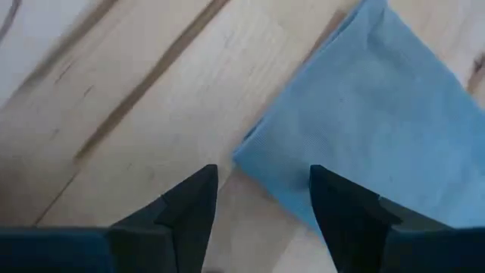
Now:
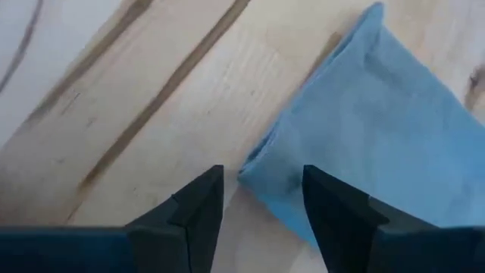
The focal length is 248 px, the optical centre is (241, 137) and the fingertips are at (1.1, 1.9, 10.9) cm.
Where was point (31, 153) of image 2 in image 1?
[26, 122]
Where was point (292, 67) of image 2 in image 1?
[296, 41]
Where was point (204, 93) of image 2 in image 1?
[205, 65]
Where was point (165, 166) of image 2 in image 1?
[162, 141]
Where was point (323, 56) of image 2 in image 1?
[326, 33]
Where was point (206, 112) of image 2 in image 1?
[206, 86]
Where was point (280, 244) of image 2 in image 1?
[276, 222]
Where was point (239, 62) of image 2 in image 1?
[241, 34]
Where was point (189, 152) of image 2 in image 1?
[186, 128]
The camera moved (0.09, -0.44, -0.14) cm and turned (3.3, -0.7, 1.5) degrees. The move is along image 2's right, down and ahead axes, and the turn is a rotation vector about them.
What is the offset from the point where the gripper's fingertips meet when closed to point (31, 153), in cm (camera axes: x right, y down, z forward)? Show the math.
In image 1: (26, 122)
Lens distortion: small, but the parallax is too slight for a reliable depth
Depth ≈ 9.0 cm
Right of the camera ≈ -7.8 cm
Down from the camera ≈ 0.6 cm
From the fingertips = (right, down, depth) − fingertips = (-7.8, 0.6, 9.0) − (1.1, 1.9, 10.9) = (-8.9, -1.3, -1.9) cm
Between the fingers? no
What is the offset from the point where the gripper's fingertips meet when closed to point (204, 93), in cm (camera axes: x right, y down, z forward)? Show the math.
In image 1: (205, 65)
Lens distortion: small
With the camera's turn undone = (205, 65) rotated by (-3.3, 0.7, -1.5) degrees = (207, 81)
Parallax in y = 81 − 93 = -12 px
Pixels from centre = 81 − 137 = -56 px
Depth = (focal length × move down − pixels from centre × move ahead) ÷ parallax = (248 × (-0.44) − (-56) × (-0.14)) ÷ (-12) = (-109.12 − 7.84) ÷ (-12) = -116.96 ÷ (-12) = 9.7 cm
Right of the camera = (x − centre x) × depth ÷ focal length = (204 − 241) × 9.7 ÷ 248 = -1.4 cm
Down from the camera = (y − centre y) × depth ÷ focal length = (93 − 137) × 9.7 ÷ 248 = -1.7 cm
From the fingertips = (right, down, depth) − fingertips = (-1.4, -1.7, 9.7) − (1.1, 1.9, 10.9) = (-2.5, -3.6, -1.2) cm
Between the fingers? no
